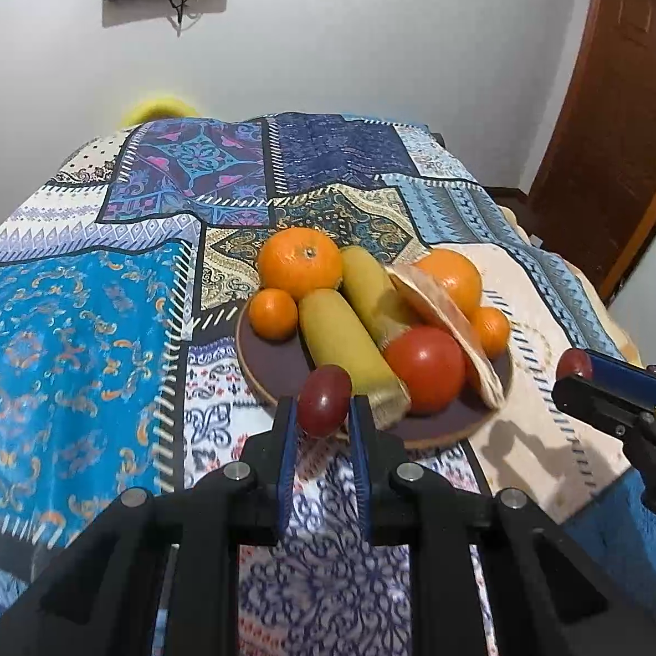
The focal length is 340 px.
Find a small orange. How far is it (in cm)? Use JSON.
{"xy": [273, 308], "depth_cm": 21.7}
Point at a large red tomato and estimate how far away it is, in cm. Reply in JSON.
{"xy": [424, 358], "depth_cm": 17.2}
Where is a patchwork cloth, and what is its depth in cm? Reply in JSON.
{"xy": [73, 368], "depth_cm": 17.7}
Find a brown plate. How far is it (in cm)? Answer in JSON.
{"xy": [276, 368], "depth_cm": 20.0}
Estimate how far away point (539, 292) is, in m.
0.305
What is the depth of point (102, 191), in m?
0.306
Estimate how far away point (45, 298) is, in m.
0.204
